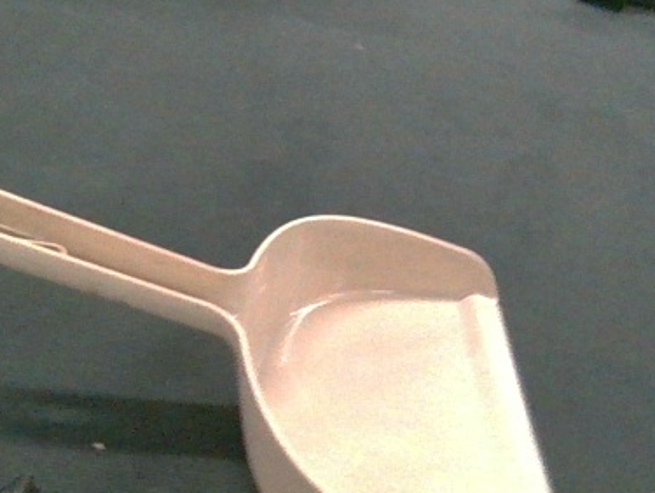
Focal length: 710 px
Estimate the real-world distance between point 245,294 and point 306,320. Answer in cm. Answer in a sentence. As the crow flies, point 245,294 to point 306,320 is 8.3 cm.
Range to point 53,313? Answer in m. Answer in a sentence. The distance from the camera to point 53,313 is 0.379 m.
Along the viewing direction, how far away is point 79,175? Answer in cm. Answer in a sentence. Along the camera's viewing axis, point 79,175 is 50.8 cm out.
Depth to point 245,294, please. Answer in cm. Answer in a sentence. Point 245,294 appears at a camera distance of 33.2 cm.
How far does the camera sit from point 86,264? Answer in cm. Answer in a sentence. Point 86,264 lies at roughly 28.4 cm from the camera.
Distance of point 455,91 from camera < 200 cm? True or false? True.
